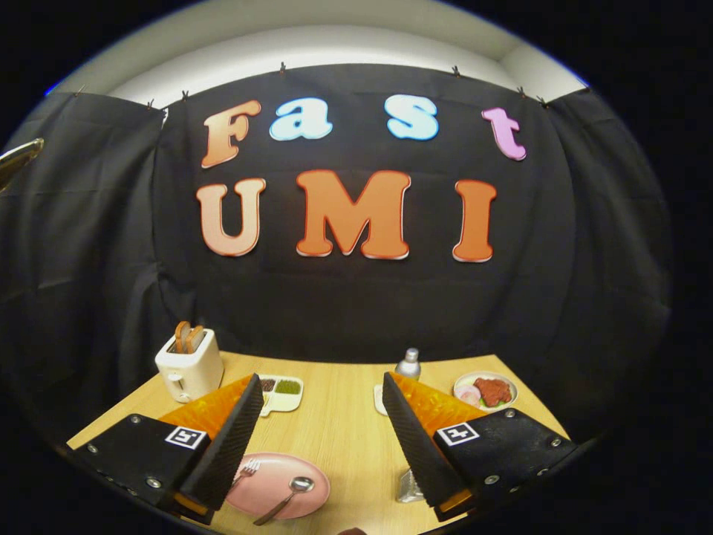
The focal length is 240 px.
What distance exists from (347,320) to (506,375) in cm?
61.9

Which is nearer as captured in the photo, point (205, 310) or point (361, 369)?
point (361, 369)

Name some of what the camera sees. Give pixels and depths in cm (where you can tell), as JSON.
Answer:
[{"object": "pink plate", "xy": [278, 487]}, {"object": "fork", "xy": [246, 472]}, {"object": "wire cutlery holder", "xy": [409, 487]}, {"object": "worktop", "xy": [339, 423], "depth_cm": 46.4}]

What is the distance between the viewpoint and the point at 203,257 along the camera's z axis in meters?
0.813

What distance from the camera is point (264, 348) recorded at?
872 millimetres

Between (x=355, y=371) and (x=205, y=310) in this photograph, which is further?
(x=205, y=310)

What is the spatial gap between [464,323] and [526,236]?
0.453m

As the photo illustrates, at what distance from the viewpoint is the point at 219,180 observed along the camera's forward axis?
2.467 ft

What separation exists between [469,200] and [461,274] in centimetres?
29.4

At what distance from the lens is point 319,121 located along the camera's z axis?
711 millimetres

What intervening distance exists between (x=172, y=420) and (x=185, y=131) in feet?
3.909

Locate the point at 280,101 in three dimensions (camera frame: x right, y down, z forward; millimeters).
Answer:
(-259, -744, 693)

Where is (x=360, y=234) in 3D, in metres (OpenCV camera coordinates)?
(0.015, -0.122, 0.778)

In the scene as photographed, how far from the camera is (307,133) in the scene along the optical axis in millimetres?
720

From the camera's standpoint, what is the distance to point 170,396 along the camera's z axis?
1.433ft

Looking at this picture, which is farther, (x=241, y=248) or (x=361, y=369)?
(x=241, y=248)

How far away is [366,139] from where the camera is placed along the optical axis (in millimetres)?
721

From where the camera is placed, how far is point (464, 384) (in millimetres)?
606
